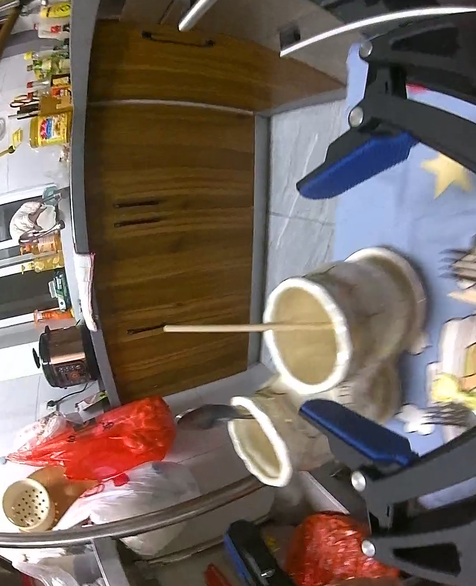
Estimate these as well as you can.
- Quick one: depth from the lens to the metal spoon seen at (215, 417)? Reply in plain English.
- Roughly 7.6 inches from the viewpoint.
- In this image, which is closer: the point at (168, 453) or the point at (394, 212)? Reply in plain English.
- Closer: the point at (394, 212)
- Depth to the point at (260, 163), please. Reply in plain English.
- Looks like 40.6 inches.
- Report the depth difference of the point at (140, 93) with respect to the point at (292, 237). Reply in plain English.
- My estimate is -17.0 inches.
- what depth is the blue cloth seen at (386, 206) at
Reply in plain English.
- Estimated at 8.2 inches.
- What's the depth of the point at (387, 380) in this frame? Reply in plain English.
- Approximately 8.5 inches.
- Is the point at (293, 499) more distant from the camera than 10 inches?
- yes
